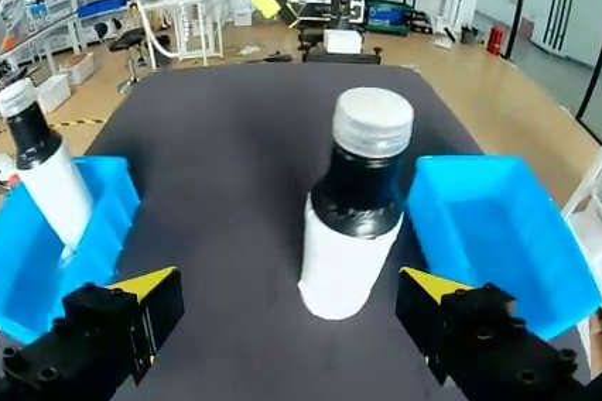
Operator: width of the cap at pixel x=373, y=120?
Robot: The width across the cap at pixel x=373, y=120 works out to 3.8 cm.
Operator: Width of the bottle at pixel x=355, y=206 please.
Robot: To grasp the bottle at pixel x=355, y=206, the gripper must open about 5.8 cm.
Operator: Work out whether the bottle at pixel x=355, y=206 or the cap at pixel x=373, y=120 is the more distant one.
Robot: Of the bottle at pixel x=355, y=206 and the cap at pixel x=373, y=120, the camera is farther from the bottle.
